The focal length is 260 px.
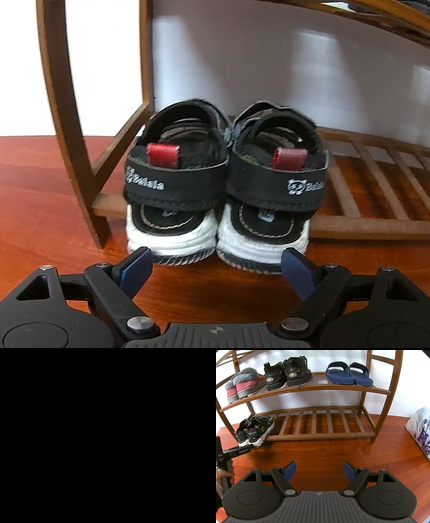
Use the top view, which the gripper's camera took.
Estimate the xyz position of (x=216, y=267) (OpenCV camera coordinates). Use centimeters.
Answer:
(0.1, 9.1, 24.3)

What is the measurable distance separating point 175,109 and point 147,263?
0.119m

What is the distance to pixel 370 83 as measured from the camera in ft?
1.135

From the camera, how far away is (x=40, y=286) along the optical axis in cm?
7.6

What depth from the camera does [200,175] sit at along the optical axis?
0.507 feet

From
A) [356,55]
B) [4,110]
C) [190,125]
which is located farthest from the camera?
[4,110]

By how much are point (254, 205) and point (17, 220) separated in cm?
30.8

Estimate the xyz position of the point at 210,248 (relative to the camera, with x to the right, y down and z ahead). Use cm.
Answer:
(-0.4, 5.2, 17.7)

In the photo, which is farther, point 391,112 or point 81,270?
point 391,112

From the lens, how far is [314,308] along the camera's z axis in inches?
2.57

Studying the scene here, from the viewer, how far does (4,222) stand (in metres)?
0.261

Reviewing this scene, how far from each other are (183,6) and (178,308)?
1.201ft

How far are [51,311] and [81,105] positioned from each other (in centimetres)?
43.6

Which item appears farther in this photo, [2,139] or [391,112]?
[2,139]

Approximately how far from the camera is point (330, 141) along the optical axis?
406mm

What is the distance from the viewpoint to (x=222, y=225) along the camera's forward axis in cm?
17.9

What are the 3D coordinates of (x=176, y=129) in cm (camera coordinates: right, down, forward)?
(-3.0, -3.5, 20.0)

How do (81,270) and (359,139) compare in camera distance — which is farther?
(359,139)

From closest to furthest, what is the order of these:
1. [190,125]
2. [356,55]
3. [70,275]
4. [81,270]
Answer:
[70,275] → [190,125] → [81,270] → [356,55]

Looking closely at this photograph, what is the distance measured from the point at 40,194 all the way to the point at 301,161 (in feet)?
1.125

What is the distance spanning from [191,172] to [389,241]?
0.907 feet

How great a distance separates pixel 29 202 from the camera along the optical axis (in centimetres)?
29.6

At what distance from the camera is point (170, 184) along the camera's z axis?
151 millimetres
